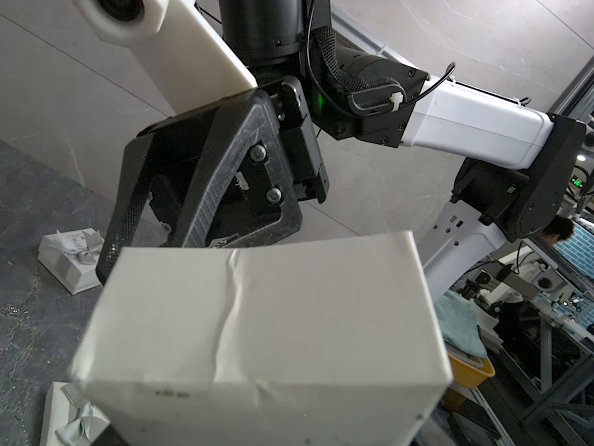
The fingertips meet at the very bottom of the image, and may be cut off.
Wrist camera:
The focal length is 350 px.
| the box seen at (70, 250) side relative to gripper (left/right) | left |
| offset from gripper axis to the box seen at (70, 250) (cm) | left: 26 and down: 14 |
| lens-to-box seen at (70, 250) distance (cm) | 45 |
